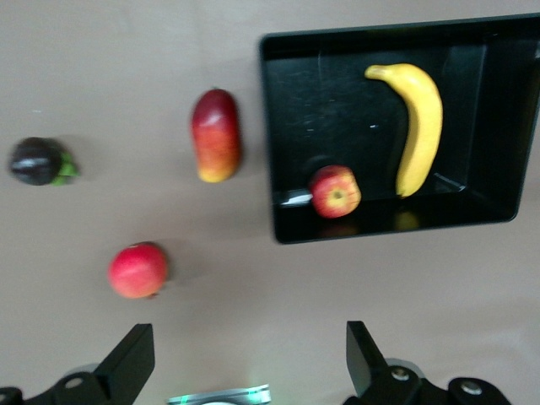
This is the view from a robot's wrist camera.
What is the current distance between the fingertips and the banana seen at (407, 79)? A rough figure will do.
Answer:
39 cm
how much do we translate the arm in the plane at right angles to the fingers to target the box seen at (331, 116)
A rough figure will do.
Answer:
right 9 cm; up 16 cm
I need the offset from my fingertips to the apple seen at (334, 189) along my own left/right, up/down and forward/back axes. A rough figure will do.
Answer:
right 9 cm; up 6 cm; forward 27 cm
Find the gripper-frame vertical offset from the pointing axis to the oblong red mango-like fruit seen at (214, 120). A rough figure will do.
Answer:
up 15 cm
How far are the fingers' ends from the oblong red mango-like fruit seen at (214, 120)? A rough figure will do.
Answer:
29 cm
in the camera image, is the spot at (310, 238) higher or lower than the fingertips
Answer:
higher
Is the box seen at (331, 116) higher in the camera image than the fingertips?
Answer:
yes
